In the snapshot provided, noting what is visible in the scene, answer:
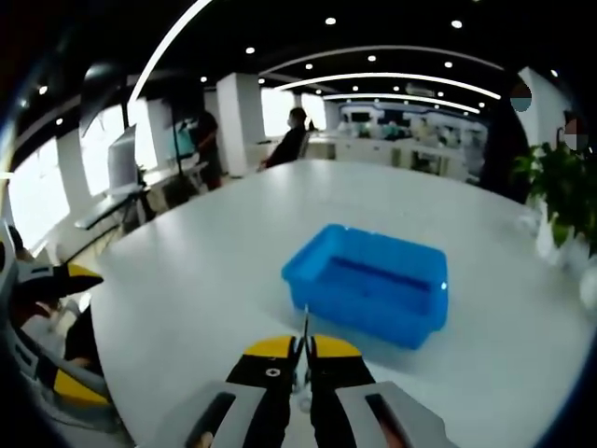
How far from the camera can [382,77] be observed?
3.38 m

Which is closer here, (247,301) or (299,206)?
(247,301)

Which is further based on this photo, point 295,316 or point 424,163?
point 424,163

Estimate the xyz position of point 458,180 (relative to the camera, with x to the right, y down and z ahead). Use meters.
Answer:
(1.844, -0.681, 1.699)

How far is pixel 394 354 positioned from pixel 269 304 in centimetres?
15.5

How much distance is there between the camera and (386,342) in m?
0.17

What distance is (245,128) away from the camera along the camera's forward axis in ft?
10.85

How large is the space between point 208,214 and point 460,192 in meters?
0.85

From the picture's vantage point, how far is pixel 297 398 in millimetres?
131

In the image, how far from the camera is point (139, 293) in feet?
0.81

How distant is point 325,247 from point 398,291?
0.384ft

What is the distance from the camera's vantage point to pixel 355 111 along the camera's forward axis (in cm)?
445.5

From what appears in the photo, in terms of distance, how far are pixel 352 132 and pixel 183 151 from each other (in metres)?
4.44

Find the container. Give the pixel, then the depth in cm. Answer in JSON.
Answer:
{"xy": [367, 285], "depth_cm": 24.1}

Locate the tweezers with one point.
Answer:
[306, 327]

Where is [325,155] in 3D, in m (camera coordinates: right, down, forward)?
(0.469, -1.610, 3.567)

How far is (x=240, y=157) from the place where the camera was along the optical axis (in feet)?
11.87

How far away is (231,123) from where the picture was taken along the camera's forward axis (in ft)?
10.61

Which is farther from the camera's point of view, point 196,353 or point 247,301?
point 247,301
